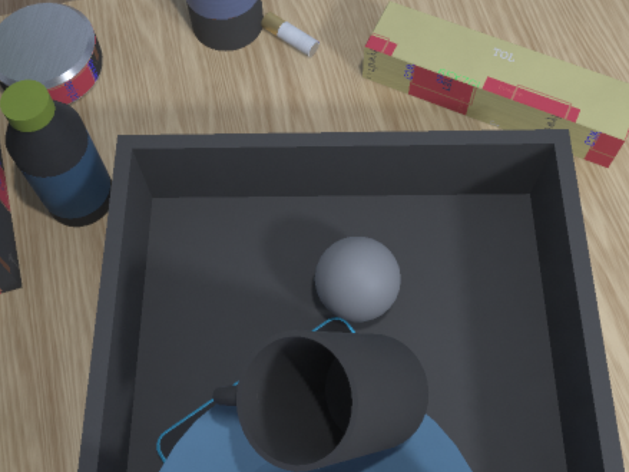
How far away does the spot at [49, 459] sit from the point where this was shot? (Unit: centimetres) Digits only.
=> 53.4
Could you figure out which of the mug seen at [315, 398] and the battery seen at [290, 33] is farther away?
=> battery
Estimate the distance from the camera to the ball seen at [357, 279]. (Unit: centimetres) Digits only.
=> 52.2
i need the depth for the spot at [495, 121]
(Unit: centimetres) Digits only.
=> 62.7
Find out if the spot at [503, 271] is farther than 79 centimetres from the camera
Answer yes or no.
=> No
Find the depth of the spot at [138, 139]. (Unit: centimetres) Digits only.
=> 54.6
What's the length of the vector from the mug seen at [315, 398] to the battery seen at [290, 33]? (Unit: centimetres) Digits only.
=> 30.6
